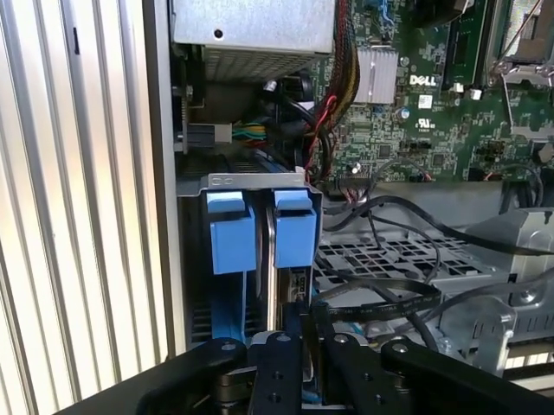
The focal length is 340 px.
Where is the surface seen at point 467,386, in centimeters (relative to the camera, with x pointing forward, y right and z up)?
(7.8, 4.4, -4.0)

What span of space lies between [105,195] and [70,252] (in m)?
0.058

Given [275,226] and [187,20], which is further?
[275,226]

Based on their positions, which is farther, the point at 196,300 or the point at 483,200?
the point at 483,200

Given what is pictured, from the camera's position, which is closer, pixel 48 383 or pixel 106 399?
pixel 106 399

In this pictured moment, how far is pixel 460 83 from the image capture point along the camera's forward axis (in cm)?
29.2

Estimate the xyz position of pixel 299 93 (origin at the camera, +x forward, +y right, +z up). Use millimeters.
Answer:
(265, 18, 92)

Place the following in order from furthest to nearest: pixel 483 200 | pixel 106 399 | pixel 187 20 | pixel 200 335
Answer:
pixel 483 200, pixel 200 335, pixel 187 20, pixel 106 399

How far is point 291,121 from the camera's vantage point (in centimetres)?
24.3

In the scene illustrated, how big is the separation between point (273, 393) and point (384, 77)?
27.9 centimetres

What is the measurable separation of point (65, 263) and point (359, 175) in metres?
0.270

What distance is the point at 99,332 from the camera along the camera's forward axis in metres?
0.311

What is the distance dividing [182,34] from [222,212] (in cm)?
7.4

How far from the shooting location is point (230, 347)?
10.1cm

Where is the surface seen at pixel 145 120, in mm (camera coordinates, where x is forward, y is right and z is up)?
(278, -107, 75)

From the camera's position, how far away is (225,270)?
0.164 metres

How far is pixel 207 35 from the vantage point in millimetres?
127

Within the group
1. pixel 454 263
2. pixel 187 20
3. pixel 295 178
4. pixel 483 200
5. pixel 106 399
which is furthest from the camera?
pixel 483 200

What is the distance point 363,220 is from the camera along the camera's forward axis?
0.341 meters

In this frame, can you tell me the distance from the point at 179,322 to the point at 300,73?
0.204 m

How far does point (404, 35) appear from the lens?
0.291m

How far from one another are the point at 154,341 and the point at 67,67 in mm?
247

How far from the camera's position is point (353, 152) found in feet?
1.019
